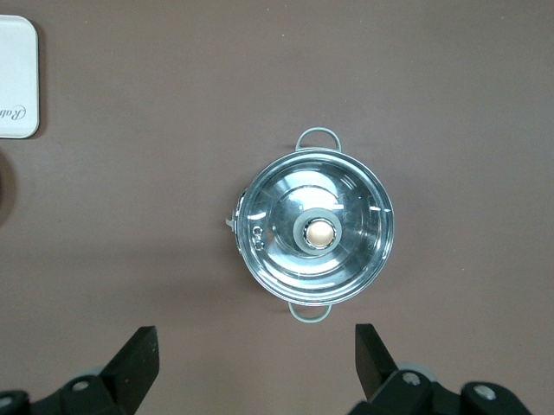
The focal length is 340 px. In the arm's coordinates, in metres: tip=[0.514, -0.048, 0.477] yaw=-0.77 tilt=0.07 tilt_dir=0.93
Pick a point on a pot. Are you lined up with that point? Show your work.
Pot: at (312, 220)
Where the gripper would land: (273, 232)
Gap right in the image ≈ 0.058 m
Gap up in the image ≈ 0.029 m
Image right, in the arm's axes = (cos(yaw), sin(yaw)) = (cos(-0.77), sin(-0.77)) = (0.718, -0.696)
Image up, in the arm's axes = (-sin(yaw), cos(yaw)) = (0.696, 0.718)
Move = gap right × image right + gap up × image up = 0.058 × (0.718, -0.696) + 0.029 × (0.696, 0.718) = (0.062, -0.020) m
New position = tip + move = (0.514, -0.048) + (0.062, -0.020) = (0.576, -0.068) m
Length of the move = √(0.062² + (-0.020)²) = 0.065 m
Lined up (within 0.02 m)? 0.065 ≥ 0.02, so no
